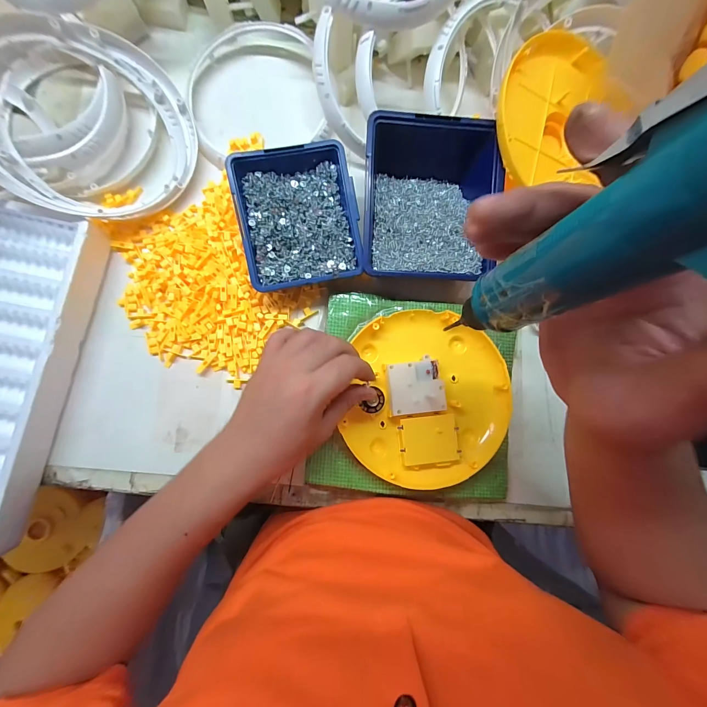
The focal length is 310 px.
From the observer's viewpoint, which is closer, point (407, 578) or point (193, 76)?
point (407, 578)

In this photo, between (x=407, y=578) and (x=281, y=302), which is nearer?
(x=407, y=578)

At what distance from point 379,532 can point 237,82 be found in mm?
549

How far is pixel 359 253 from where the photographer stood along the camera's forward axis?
1.072ft

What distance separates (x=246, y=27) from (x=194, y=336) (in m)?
0.369

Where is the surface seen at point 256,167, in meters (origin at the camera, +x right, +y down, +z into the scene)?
(-0.102, -0.195, 0.322)

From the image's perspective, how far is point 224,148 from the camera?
1.204ft

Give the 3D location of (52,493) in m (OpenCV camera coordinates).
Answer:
(-0.681, 0.316, 0.694)

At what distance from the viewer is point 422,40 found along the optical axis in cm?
34.9

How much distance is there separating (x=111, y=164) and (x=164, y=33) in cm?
18.6

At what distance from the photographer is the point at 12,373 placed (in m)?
0.318

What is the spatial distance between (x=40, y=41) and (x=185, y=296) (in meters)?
0.271

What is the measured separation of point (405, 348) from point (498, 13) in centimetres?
38.9

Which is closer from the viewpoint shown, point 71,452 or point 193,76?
point 71,452

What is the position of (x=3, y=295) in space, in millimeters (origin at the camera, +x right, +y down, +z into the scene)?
(-374, -62, 327)

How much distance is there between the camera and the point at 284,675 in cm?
17.9

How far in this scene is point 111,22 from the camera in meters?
0.338

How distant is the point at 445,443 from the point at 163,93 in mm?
493

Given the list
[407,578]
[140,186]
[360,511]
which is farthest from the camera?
[140,186]

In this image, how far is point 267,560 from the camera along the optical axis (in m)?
0.291

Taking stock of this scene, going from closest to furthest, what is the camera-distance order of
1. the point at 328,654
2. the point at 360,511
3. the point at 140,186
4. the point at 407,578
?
the point at 328,654, the point at 407,578, the point at 360,511, the point at 140,186

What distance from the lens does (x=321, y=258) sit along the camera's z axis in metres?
0.333

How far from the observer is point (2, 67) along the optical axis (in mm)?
296
